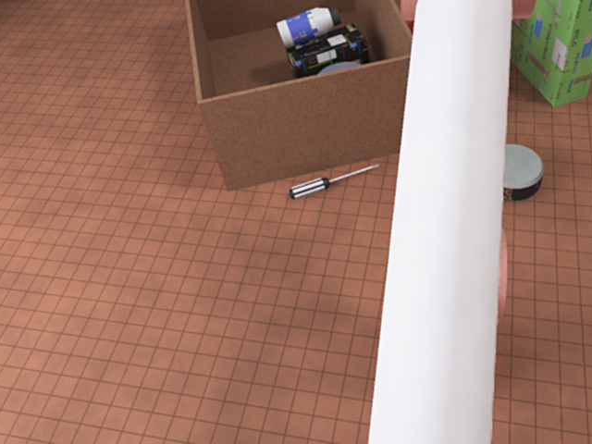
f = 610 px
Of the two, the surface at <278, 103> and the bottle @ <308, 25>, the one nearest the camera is the surface at <278, 103>.
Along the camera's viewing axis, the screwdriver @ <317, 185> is 0.886 metres out.
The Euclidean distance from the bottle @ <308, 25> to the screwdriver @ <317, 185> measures 0.266 metres.
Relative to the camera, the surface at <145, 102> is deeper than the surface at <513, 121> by 0.153 metres.
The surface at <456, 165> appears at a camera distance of 0.364 metres.
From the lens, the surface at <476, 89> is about 0.380 metres away.
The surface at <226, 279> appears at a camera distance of 0.822 metres.
